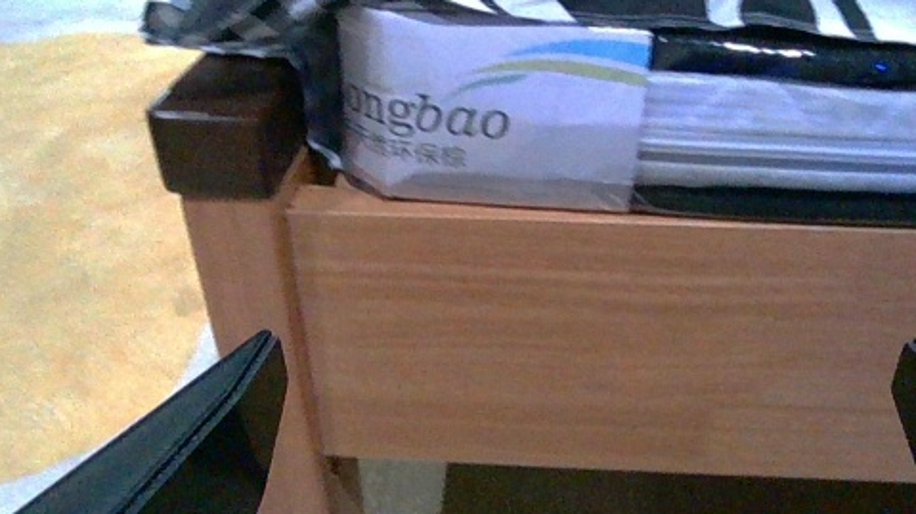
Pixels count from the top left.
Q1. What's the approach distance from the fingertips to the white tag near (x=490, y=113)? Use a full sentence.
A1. The axial distance from the jaws to the white tag near (x=490, y=113) is 0.208m.

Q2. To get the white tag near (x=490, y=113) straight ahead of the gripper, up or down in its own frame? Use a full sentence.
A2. In gripper coordinates, pointing straight at the white tag near (x=490, y=113) requires the gripper to move down.

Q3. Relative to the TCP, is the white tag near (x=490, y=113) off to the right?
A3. Nope

